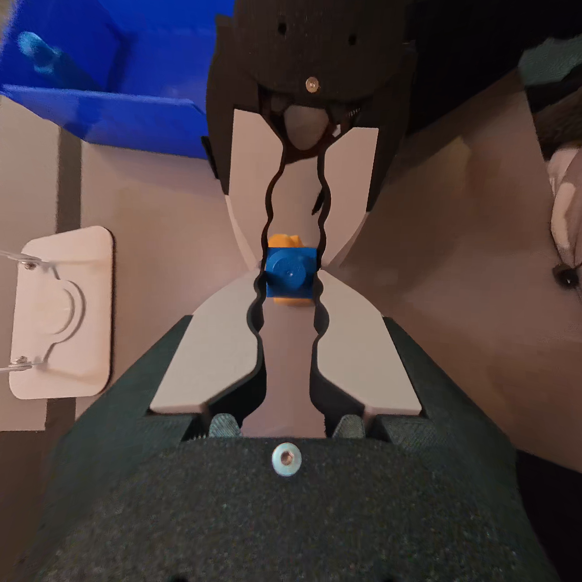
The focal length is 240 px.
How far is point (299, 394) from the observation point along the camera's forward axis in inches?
10.15

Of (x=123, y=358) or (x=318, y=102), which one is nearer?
(x=318, y=102)

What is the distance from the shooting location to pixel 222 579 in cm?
3.6

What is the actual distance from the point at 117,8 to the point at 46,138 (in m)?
0.220

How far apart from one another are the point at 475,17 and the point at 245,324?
320mm

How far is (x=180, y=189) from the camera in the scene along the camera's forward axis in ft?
1.067

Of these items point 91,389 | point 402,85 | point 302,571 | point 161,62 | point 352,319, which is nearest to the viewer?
point 302,571

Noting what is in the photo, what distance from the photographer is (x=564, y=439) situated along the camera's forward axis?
8.07 inches

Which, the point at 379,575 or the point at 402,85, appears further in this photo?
the point at 402,85

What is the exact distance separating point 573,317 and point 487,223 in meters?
0.109

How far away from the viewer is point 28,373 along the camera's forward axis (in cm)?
33.3

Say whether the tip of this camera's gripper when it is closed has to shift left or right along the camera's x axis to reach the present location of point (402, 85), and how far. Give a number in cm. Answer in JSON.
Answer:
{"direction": "right", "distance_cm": 5.4}

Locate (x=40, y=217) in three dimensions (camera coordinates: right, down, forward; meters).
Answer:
(-0.383, -0.112, 0.374)

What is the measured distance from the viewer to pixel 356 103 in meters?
0.121

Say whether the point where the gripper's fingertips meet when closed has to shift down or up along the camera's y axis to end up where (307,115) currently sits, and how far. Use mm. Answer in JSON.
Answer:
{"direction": "up", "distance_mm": 87}

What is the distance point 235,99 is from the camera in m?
0.116

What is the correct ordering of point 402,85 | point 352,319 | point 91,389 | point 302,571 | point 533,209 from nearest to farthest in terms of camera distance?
point 302,571 → point 352,319 → point 402,85 → point 533,209 → point 91,389

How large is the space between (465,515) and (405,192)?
278 mm

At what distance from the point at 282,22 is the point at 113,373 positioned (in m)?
0.374

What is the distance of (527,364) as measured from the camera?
218 millimetres

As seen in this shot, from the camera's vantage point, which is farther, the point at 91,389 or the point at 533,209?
the point at 91,389

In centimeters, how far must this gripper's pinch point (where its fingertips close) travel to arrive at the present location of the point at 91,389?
32.9

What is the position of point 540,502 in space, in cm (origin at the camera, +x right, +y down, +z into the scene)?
(19.2, 16.3, 18.8)

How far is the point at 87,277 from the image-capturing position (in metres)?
0.334

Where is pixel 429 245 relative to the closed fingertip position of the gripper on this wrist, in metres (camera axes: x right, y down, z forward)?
(0.143, -0.037, 0.106)

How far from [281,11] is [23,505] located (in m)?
0.555

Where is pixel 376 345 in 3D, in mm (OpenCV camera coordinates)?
(29, 18, 81)
